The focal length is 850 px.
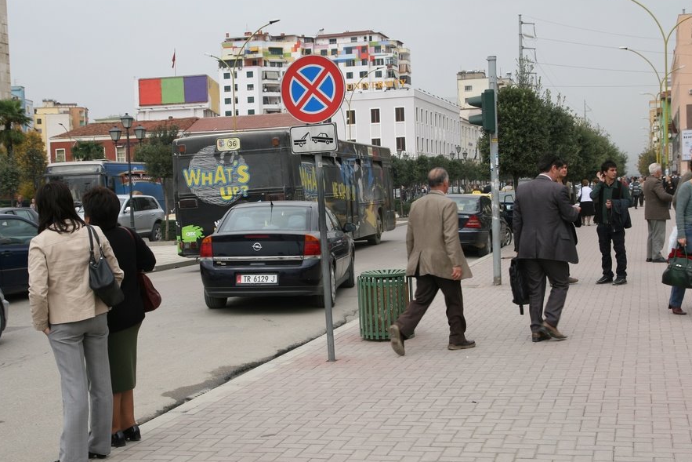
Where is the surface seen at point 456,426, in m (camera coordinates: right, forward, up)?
(0.72, 5.58, -1.27)

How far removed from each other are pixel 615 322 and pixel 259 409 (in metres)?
4.97

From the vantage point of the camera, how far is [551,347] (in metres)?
8.34

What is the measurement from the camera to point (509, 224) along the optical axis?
25.7 metres

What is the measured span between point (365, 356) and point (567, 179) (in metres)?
52.8

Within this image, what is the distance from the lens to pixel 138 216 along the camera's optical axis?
3083cm

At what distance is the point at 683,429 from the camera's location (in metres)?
5.32

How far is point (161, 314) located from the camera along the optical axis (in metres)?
12.2

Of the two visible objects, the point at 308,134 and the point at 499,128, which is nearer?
the point at 308,134

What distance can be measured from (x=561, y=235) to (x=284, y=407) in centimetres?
350

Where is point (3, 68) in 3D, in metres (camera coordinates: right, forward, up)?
(-20.39, 50.32, 9.66)

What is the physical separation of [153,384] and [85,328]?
2778mm

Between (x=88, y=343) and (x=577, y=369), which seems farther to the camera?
(x=577, y=369)

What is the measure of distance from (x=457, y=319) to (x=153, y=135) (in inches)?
2505

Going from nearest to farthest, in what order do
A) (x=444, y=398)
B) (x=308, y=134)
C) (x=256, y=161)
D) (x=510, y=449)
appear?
1. (x=510, y=449)
2. (x=444, y=398)
3. (x=308, y=134)
4. (x=256, y=161)

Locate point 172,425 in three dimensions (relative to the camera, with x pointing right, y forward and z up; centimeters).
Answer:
(-122, 600, -137)

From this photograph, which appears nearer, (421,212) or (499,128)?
(421,212)

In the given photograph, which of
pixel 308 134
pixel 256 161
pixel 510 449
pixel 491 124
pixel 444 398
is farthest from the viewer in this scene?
pixel 256 161

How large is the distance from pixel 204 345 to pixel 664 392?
5137 millimetres

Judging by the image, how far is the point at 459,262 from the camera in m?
7.96

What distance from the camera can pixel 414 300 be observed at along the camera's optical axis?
27.1 ft

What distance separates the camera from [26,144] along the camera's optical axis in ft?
217

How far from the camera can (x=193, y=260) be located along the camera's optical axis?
72.9 feet
